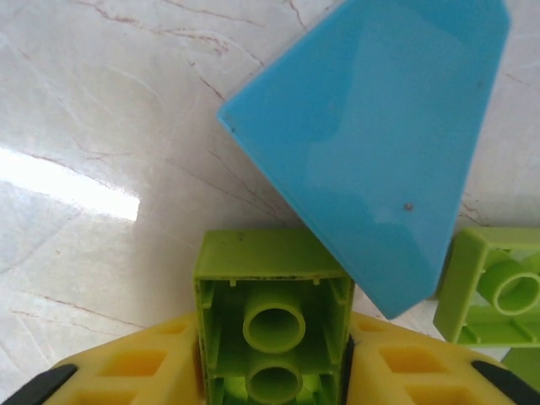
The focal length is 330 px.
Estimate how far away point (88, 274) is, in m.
0.09
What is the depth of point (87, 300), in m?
0.09
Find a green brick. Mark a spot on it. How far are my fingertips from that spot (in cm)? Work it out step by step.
Where the fingertips would meet: at (271, 328), depth: about 9.3 cm
Green brick: at (274, 294), depth: about 6.8 cm
Ahead = object depth - fingertip depth = 6.8 - 9.3 = -2.5 cm
Right of the fingertips: about 0.0 cm
Down from the fingertips: about -1.6 cm
Distance = sqrt(ahead^2 + right^2 + down^2) = sqrt((-2.5)^2 + 0.0^2 + (-1.6)^2) = 3.0 cm
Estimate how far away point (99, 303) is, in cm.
9.0
